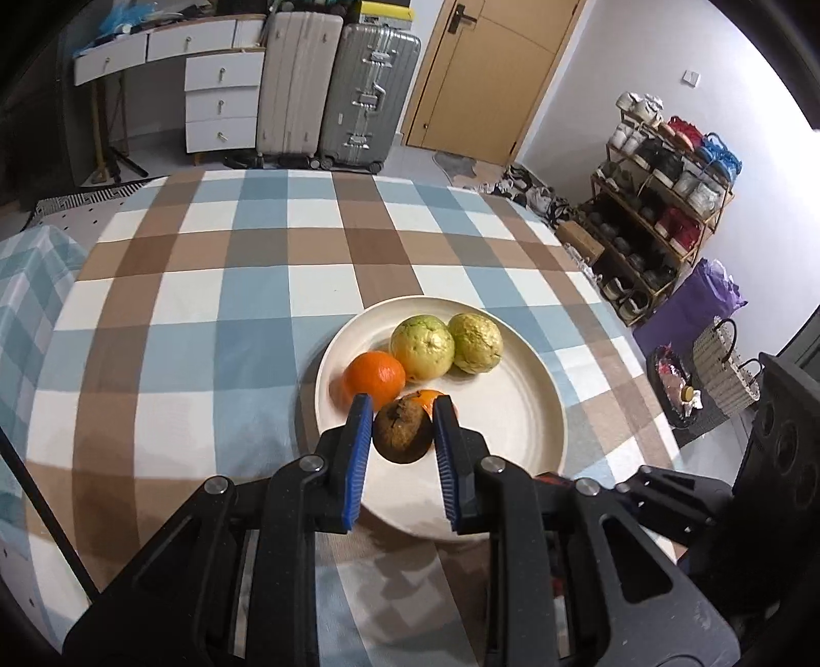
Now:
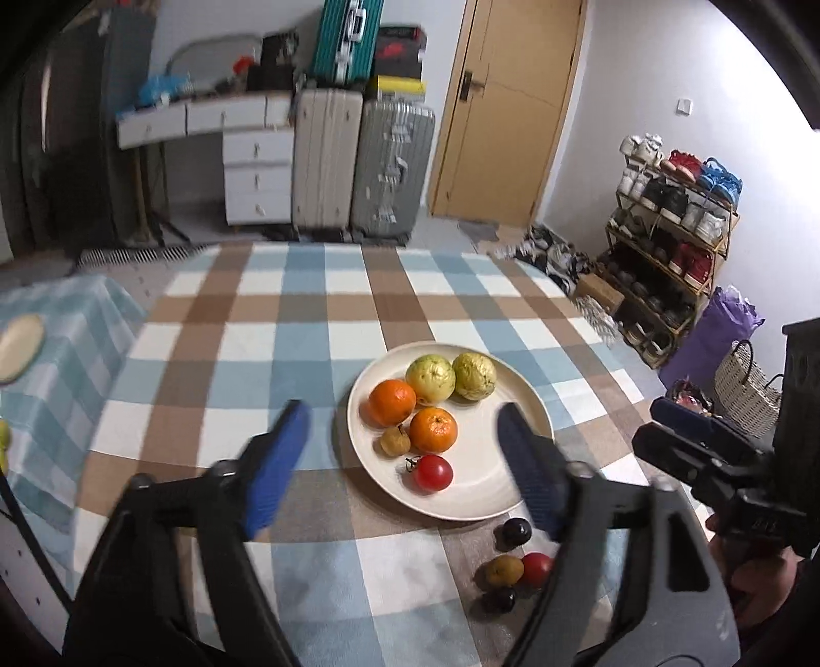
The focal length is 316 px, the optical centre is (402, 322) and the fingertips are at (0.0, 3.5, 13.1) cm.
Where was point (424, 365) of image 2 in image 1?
[417, 332]
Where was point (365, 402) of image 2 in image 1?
[338, 379]
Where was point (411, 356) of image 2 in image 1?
[395, 314]
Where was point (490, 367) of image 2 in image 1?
[497, 334]
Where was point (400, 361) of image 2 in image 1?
[381, 322]
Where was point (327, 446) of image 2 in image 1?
[290, 442]
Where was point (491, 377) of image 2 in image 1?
[498, 348]
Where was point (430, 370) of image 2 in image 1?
[424, 340]
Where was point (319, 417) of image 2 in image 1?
[278, 401]
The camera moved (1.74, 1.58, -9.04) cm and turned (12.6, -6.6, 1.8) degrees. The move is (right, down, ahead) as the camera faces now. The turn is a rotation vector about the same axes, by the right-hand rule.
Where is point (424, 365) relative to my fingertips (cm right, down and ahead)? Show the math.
In image 1: (417, 332)
Lens distortion: small
Without the rotation = (417, 332) rotated by (-12.6, 6.6, -1.8) degrees = (457, 403)
Shift in y = 403 − 365 = 38 px
Pixels from centre = 403 − 322 = 81 px
Depth = (focal length × move down − pixels from centre × move ahead) / shift = (316 × 1.58 − 81 × (-9.04)) / 38 = (499.28 − (-732.24)) / 38 = 1231.52 / 38 = 32.4 cm
Right of the camera = (x − centre x) × depth / focal length = (424 − 402) × 32.4 / 316 = 2.3 cm
Down from the camera = (y − centre y) × depth / focal length = (365 − 322) × 32.4 / 316 = 4.4 cm
From the fingertips = (right, down, depth) − fingertips = (2.3, 4.4, 32.4) − (0.0, 3.5, 13.1) = (2.3, 0.9, 19.3) cm
If I closed now, would that point be between the fingertips? no
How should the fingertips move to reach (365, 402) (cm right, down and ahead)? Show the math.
In image 1: (338, 379)
Lens distortion: small
Without the rotation = (338, 379) rotated by (-12.6, 6.6, -1.8) degrees = (375, 455)
Shift in y = 455 − 402 = 53 px
Pixels from centre = 455 − 322 = 133 px
Depth = (focal length × move down − pixels from centre × move ahead) / shift = (316 × 1.58 − 133 × (-9.04)) / 53 = (499.28 − (-1202.32)) / 53 = 1701.6 / 53 = 32.1 cm
Right of the camera ≈ -3.8 cm
Down from the camera ≈ 8.3 cm
From the fingertips = (right, down, depth) − fingertips = (-3.8, 8.3, 32.1) − (0.0, 3.5, 13.1) = (-3.8, 4.8, 19.0) cm
If I closed now, would that point be between the fingertips? no
